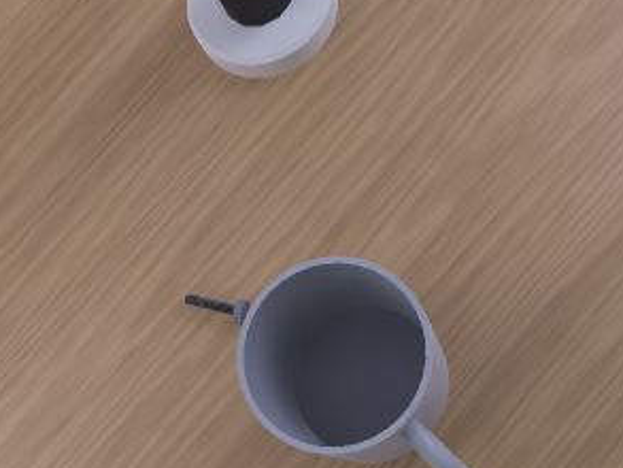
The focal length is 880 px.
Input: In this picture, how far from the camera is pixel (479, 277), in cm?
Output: The depth is 47.0 centimetres.
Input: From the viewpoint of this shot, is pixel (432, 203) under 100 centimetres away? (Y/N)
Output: Y.
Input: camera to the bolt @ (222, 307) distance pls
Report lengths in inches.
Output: It's roughly 19.2 inches from the lens.
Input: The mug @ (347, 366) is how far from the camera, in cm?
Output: Approximately 46.8 centimetres.
